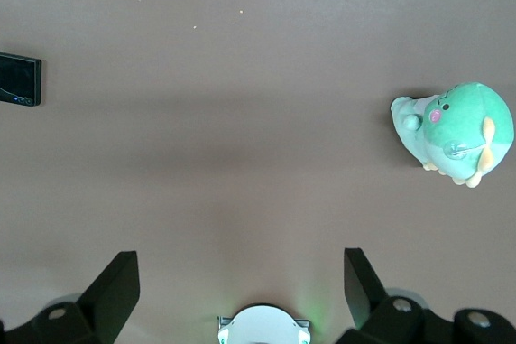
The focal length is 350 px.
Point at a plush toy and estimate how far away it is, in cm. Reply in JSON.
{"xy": [457, 131], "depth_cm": 42.3}
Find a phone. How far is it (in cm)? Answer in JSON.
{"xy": [19, 73], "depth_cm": 59.5}
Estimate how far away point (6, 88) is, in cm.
60.4
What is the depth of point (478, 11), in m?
0.54
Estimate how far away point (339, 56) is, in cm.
57.2
